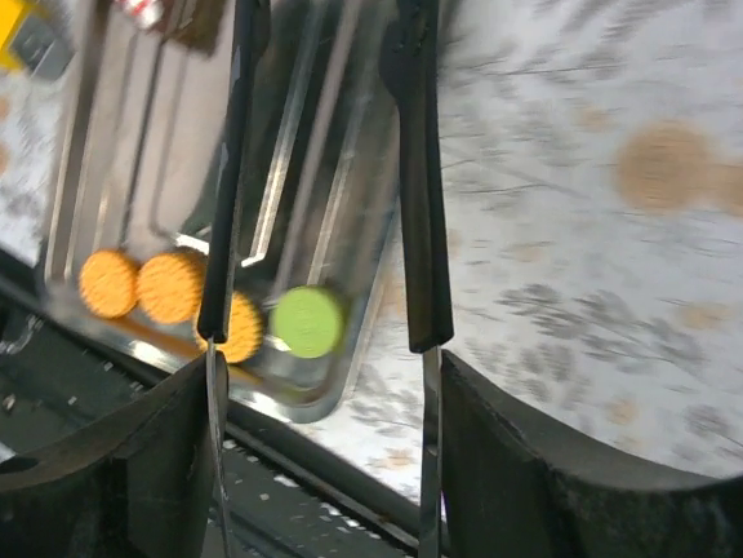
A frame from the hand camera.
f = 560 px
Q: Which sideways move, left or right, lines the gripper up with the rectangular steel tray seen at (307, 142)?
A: left
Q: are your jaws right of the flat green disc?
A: yes
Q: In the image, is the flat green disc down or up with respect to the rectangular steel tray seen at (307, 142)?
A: down
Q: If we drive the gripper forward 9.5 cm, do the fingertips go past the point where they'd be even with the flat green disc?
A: no
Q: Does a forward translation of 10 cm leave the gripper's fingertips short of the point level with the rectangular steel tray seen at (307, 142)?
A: yes
